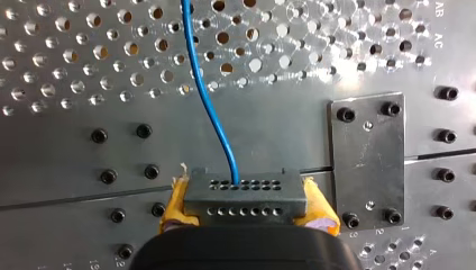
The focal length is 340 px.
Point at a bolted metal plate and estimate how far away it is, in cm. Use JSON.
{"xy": [367, 137], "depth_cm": 23.7}
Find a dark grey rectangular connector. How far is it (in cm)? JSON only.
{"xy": [266, 200], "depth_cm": 10.8}
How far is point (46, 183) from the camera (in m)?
0.243
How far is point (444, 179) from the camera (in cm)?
24.6
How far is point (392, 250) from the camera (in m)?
0.265
